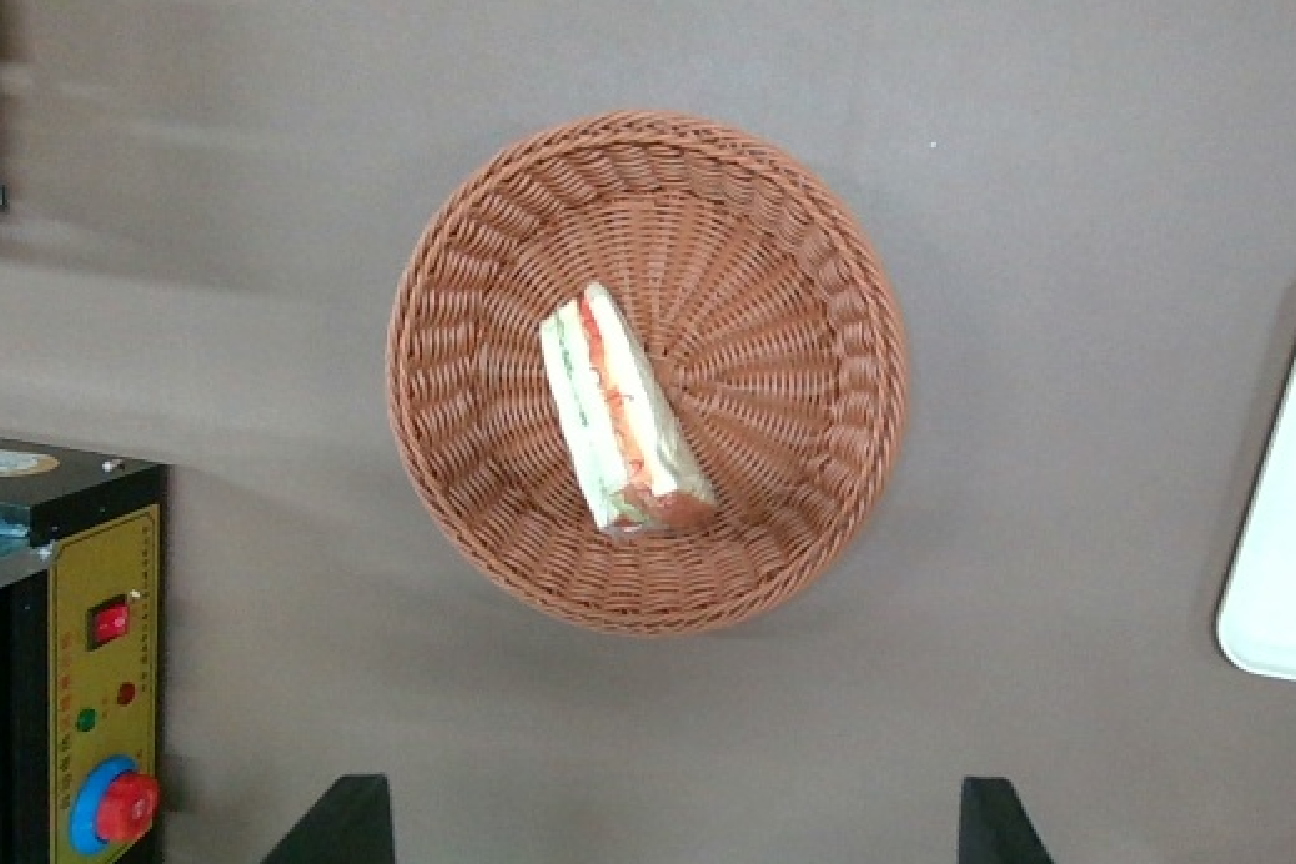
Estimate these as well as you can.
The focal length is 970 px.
How wide is the reddish-brown wicker basket from the gripper's point of view? Use millimeters. No need to be exact. Answer in JSON.
Answer:
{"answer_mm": 290}
Could you estimate how far the reddish-brown wicker basket is from the camera? Use millimeters. No need to be exact. Answer in JSON.
Answer:
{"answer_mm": 566}
